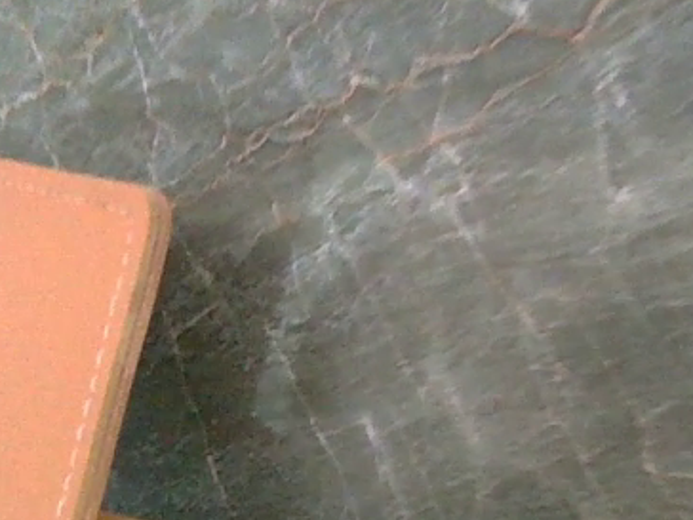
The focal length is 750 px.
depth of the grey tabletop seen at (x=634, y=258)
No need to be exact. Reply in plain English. 0.10 meters from the camera.
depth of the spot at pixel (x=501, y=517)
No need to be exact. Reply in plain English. 0.10 meters from the camera.
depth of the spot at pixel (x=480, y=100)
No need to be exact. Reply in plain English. 0.11 meters from the camera.
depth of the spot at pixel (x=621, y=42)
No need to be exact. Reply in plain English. 0.10 meters from the camera.
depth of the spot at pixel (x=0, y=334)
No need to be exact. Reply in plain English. 0.11 meters from the camera.
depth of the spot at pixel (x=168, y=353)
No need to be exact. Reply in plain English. 0.12 meters from the camera.
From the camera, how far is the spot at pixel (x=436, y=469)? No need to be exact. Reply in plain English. Maybe 0.10 meters.
